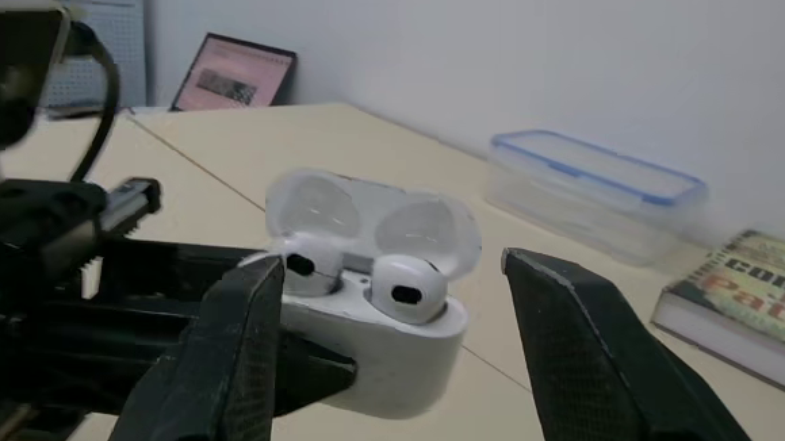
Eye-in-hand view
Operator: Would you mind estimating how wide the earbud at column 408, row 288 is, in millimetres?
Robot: It's about 17 millimetres across.
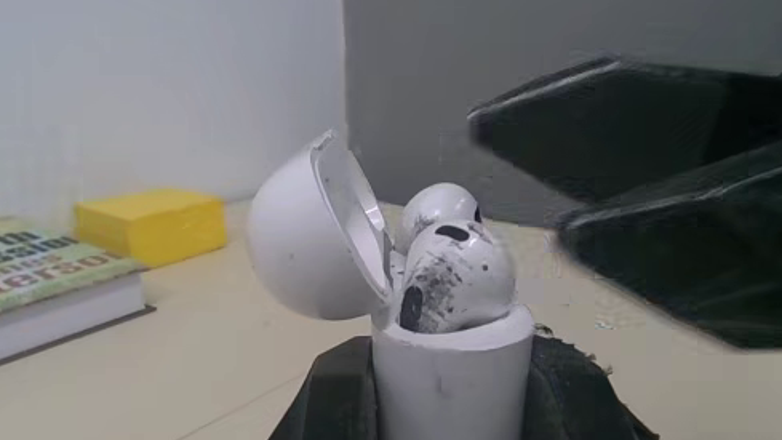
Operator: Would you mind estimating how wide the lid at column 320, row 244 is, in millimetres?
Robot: It's about 17 millimetres across.
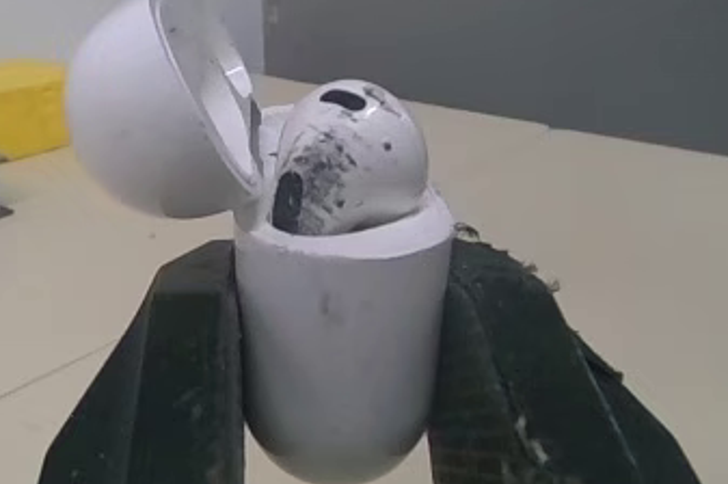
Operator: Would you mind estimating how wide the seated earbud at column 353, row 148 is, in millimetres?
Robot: It's about 13 millimetres across.
